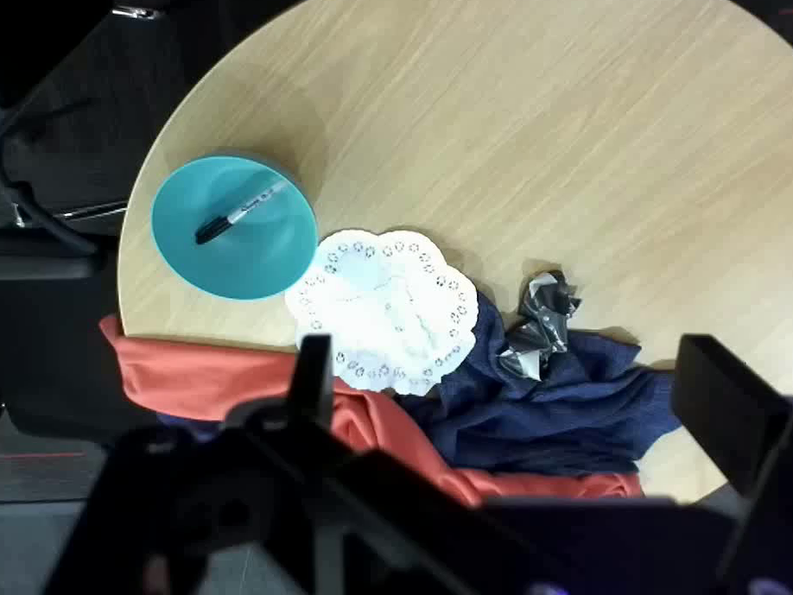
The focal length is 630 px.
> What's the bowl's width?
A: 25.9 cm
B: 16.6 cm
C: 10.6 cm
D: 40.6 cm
B
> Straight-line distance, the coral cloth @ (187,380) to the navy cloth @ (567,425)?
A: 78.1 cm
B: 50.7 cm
B
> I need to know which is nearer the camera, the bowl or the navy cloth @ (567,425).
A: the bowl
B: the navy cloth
A
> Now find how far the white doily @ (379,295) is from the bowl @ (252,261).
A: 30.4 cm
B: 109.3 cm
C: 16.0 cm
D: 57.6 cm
C
